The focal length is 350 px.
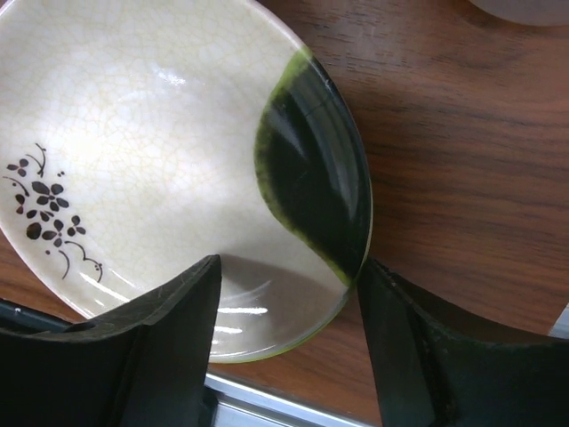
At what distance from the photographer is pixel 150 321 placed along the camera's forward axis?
7.7 centimetres

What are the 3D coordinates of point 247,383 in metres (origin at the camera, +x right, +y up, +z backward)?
(-0.024, -0.089, -0.187)

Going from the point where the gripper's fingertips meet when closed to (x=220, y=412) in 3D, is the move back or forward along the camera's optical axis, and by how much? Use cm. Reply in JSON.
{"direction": "forward", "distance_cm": 4.9}

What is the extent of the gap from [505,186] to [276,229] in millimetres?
85

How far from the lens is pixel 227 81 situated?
0.108 metres

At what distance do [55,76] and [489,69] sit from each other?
0.143 m

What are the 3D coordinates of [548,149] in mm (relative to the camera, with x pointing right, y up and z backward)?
(88, 24, -119)

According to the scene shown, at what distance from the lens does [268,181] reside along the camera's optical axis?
0.395ft

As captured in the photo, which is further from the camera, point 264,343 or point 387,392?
point 264,343

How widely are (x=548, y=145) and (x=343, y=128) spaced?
7.5 centimetres

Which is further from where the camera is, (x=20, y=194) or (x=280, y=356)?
(x=280, y=356)

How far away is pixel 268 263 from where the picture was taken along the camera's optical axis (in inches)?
5.29

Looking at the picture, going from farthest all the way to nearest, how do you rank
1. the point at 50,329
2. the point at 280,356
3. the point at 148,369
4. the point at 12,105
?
the point at 50,329, the point at 280,356, the point at 12,105, the point at 148,369

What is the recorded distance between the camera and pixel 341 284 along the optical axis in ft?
0.411

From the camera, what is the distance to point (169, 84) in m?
0.114

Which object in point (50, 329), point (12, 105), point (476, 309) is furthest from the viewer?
point (50, 329)

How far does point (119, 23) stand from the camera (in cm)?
10.3

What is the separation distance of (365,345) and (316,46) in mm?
129

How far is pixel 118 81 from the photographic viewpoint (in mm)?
115

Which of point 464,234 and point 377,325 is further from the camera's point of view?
point 464,234

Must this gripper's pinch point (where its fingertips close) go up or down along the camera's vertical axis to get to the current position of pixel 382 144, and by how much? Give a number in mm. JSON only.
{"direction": "up", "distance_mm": 45}

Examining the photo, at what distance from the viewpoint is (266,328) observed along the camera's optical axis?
144 millimetres

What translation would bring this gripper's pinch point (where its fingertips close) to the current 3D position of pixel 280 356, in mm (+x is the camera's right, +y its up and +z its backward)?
(-4, -51, -26)

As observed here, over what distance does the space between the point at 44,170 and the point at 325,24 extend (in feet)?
0.382

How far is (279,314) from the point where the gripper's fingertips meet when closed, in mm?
23

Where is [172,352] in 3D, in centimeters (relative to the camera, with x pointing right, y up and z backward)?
(-2.9, -3.2, -8.4)

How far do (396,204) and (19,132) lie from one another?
14.1 cm
